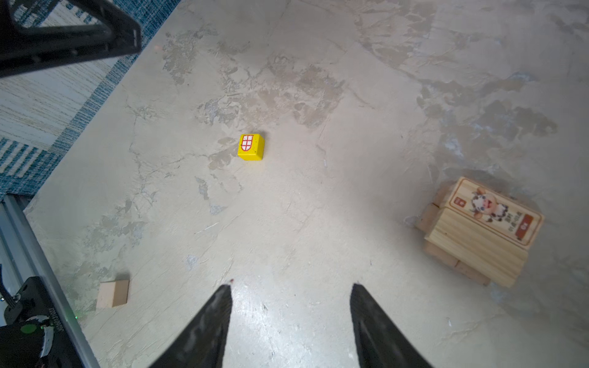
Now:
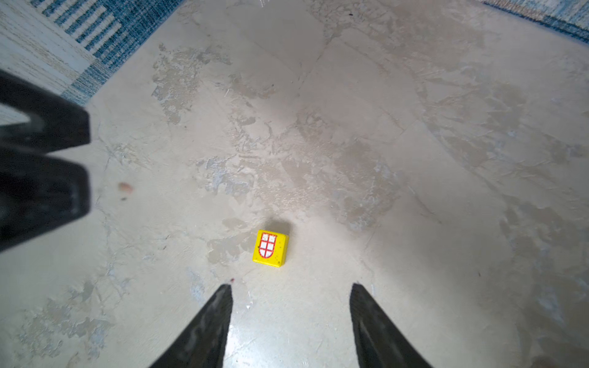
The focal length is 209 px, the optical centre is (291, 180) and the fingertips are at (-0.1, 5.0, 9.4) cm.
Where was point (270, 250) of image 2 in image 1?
[249, 145]
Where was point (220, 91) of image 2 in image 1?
[211, 55]
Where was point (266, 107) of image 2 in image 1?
[245, 58]
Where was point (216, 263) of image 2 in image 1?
[215, 169]
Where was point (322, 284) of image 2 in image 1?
[289, 166]
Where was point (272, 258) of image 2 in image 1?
[250, 150]
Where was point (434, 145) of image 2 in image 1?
[368, 56]
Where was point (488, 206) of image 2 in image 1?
[408, 90]
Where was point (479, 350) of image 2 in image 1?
[401, 186]
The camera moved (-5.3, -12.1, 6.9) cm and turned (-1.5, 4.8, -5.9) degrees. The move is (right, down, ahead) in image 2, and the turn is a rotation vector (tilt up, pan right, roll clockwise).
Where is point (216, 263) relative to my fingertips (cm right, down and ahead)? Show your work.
In image 1: (215, 169)
Lens distortion: small
Without the rotation = (215, 169) rotated by (1.5, -4.8, 5.9) degrees = (196, 154)
Parallax in y = 154 - 263 = -109 px
Pixels from centre = 154 - 180 = -26 px
Depth = (focal length * move down - pixels from centre * move ahead) / parallax = (209 * (-12.1) - (-26) * 6.9) / (-109) = (-2528.9 - (-179.4)) / (-109) = -2349.5 / (-109) = 21.6 cm
Right of the camera ≈ -7.7 cm
Down from the camera ≈ 8.0 cm
From the fingertips = (right, down, depth) - fingertips = (-7.7, 8.0, 21.6) - (-0.1, 5.0, 9.4) = (-7.6, 3.0, 12.2) cm
Is that point where the fingertips would close? no
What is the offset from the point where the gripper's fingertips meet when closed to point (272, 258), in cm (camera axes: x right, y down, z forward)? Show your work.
In image 1: (250, 150)
Lens distortion: small
Without the rotation = (250, 150) rotated by (1.5, -4.8, 5.9) degrees = (235, 139)
Parallax in y = 139 - 258 = -119 px
Pixels from centre = 139 - 180 = -41 px
Depth = (focal length * move down - pixels from centre * move ahead) / parallax = (209 * (-12.1) - (-41) * 6.9) / (-119) = (-2528.9 - (-282.9)) / (-119) = -2246 / (-119) = 18.9 cm
Right of the camera ≈ -1.7 cm
Down from the camera ≈ 6.6 cm
From the fingertips = (right, down, depth) - fingertips = (-1.7, 6.6, 18.9) - (-0.1, 5.0, 9.4) = (-1.6, 1.6, 9.5) cm
Is that point where the fingertips would close? no
